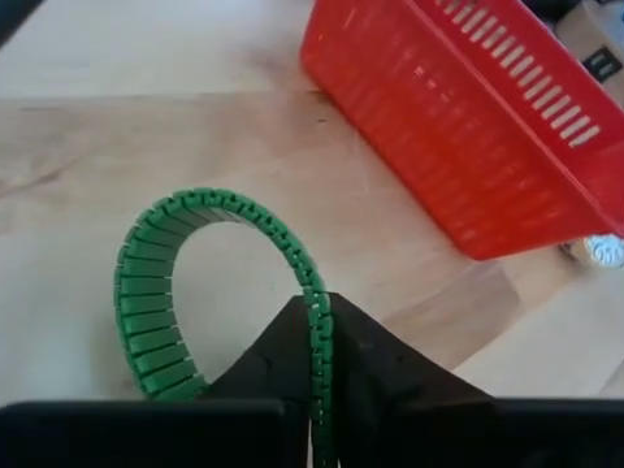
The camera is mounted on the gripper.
I want the one farther from the camera, the point at <579, 100> or the point at <216, 427>. point at <579, 100>
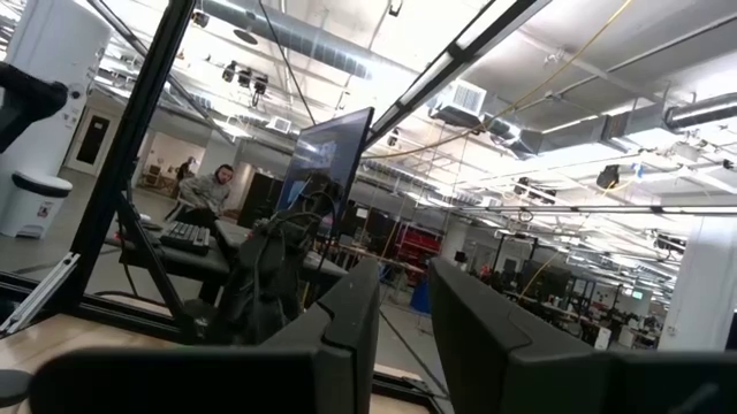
I want the one farther from the camera, the point at <599, 152> or the point at <703, 112>. point at <599, 152>
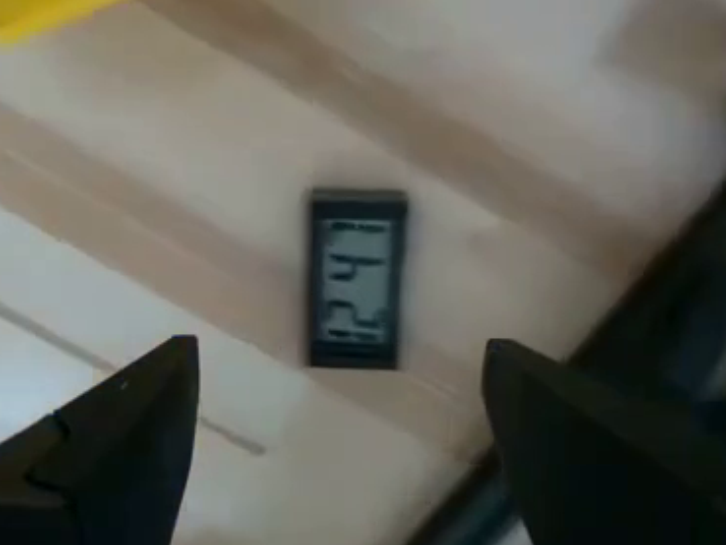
I want the one farther from the camera, the point at <148, 201> or the point at <195, 492>. point at <195, 492>
